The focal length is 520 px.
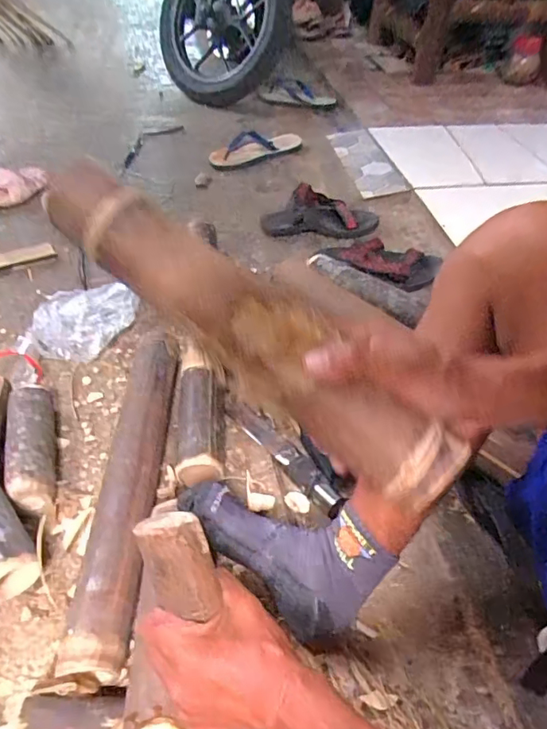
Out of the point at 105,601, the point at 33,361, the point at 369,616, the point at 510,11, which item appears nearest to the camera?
the point at 105,601

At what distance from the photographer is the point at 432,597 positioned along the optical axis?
23.69 inches

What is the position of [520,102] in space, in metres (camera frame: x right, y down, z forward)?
(0.804, -0.856, 1.693)

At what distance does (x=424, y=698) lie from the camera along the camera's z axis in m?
0.53

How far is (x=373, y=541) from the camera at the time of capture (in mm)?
520

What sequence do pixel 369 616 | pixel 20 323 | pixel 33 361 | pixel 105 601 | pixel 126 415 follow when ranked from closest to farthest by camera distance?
pixel 105 601
pixel 369 616
pixel 126 415
pixel 33 361
pixel 20 323

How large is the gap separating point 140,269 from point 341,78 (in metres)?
2.09

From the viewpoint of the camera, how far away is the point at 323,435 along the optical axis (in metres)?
0.35

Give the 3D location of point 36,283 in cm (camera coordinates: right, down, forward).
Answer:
(-46.2, -15.9, 101.5)

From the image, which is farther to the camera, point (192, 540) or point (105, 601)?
point (105, 601)

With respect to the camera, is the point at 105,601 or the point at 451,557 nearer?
the point at 105,601

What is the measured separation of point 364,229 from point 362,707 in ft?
2.99

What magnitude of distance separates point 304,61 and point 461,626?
2378 millimetres

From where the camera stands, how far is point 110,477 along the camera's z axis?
2.055ft

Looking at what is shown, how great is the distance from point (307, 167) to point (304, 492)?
99.4 centimetres

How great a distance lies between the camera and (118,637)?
0.51 m

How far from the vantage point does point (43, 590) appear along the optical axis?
585 mm

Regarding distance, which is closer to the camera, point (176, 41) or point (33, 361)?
point (33, 361)

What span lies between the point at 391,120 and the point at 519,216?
50.98 inches

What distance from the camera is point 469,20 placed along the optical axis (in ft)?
5.49

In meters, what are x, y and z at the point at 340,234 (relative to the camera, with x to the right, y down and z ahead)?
(0.148, -0.287, 1.148)

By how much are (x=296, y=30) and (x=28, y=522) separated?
2.19 meters

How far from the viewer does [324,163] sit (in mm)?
1368
